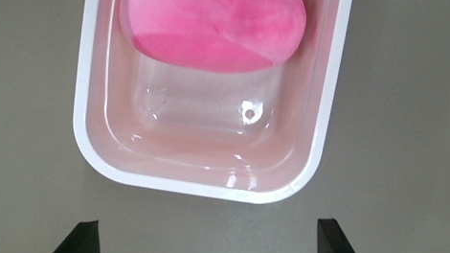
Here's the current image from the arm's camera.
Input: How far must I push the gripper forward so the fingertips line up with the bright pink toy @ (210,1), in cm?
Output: Roughly 19.0 centimetres.
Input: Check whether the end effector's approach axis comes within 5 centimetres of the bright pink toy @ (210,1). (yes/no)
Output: No.
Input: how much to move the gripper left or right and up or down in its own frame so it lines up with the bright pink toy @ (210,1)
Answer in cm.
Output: 0.8 centimetres to the left / 12.1 centimetres up.
